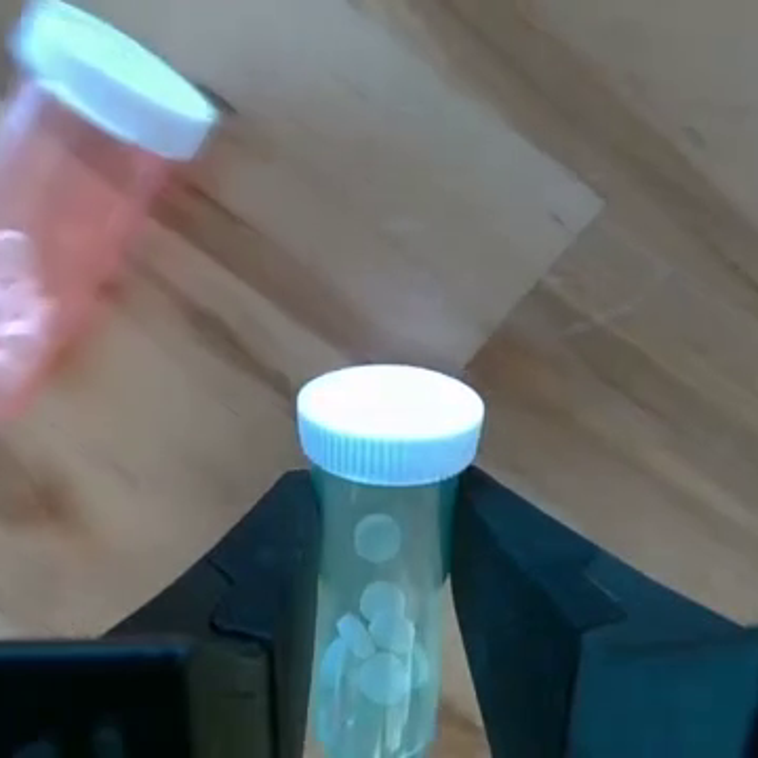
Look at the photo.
[request] Put a dot at the midpoint of the pale green medicine bottle at (x=375, y=611) and the pink bottle at (x=34, y=232): is the pink bottle at (x=34, y=232) to the dot's right or left?
[reply] left
[request] Which direction should the pale green medicine bottle at (x=375, y=611) be nudged, right or left, to bring it sideways toward the pink bottle at (x=34, y=232) in the picture?
[reply] left
[request] Which of the pale green medicine bottle at (x=375, y=611) or the white cap at (x=386, y=422) sits with a smaller gap to the image's lower border?
[reply] the pale green medicine bottle
[request] If the image were displayed upside down on a monitor, which of the pale green medicine bottle at (x=375, y=611) or the pink bottle at (x=34, y=232) would a viewer see further up the screen?
[reply] the pale green medicine bottle
